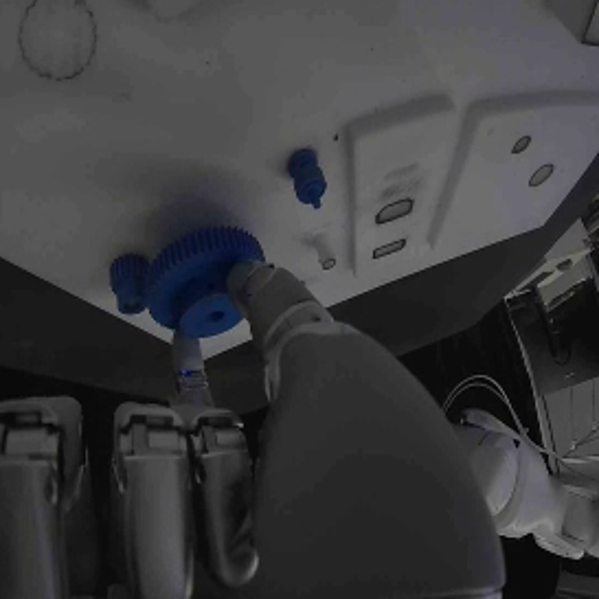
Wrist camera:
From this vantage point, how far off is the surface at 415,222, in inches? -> About 7.6 inches.
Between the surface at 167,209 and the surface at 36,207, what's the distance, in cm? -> About 5.8 centimetres.
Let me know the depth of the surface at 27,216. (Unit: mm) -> About 89 millimetres.
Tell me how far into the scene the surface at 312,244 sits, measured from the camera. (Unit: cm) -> About 19.1 centimetres.
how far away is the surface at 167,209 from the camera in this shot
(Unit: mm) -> About 125 millimetres.
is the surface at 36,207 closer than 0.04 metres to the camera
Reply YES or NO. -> NO.
